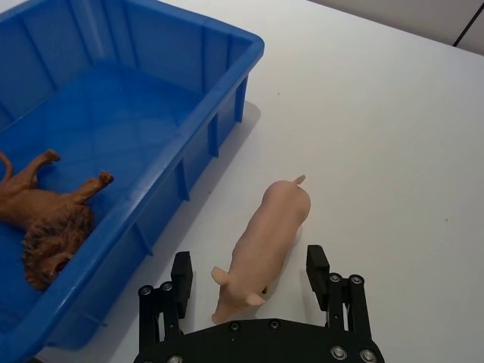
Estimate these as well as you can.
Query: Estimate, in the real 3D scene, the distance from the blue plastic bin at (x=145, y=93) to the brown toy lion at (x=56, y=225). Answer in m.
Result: 0.161 metres
